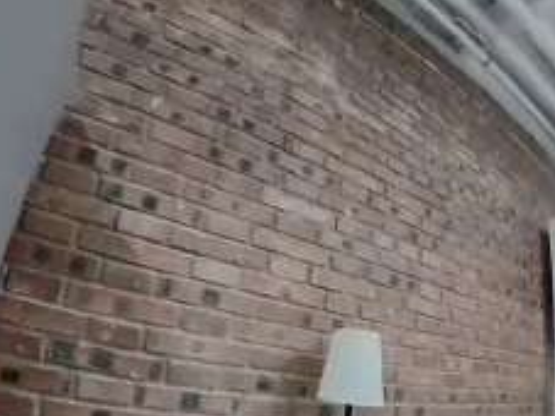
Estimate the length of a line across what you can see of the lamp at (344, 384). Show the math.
Physical size ≈ 14.0 cm
Endpoints: (321, 384), (382, 384)
Size in pixels = 382 − 321 = 61 px
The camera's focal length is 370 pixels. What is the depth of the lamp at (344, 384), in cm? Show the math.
Distance = focal length × physical size / size in pixels = 370 × 14.0 / 61 = 84.9 cm
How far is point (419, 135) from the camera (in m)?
1.354
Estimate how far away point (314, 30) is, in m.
1.135
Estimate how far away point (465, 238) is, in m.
1.419
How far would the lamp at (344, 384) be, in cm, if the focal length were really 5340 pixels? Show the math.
Distance = focal length × physical size / size in pixels = 5340 × 14.0 / 61 = 1225.6 cm
